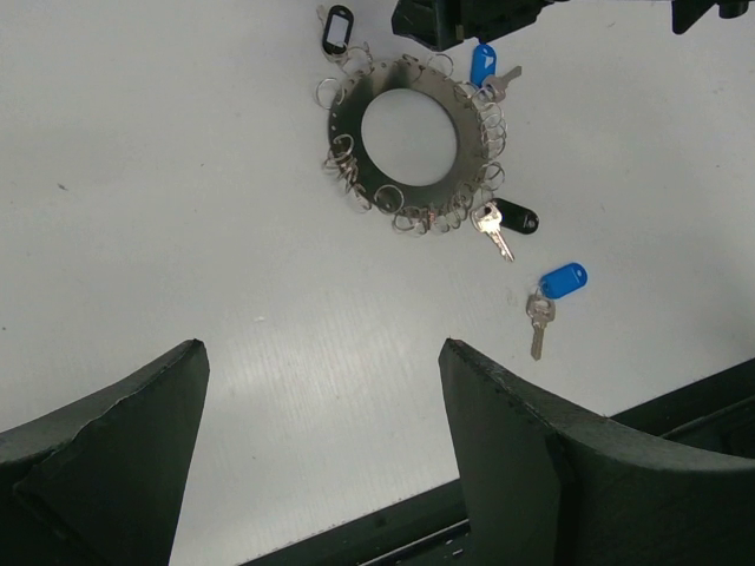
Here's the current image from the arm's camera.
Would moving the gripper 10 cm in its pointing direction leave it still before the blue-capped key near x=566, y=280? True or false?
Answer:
true
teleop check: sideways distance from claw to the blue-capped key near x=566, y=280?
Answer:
19.4 cm right
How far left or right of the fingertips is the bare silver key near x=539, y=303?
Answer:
17.0 cm right
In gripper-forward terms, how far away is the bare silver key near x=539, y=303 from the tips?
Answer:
17.7 cm
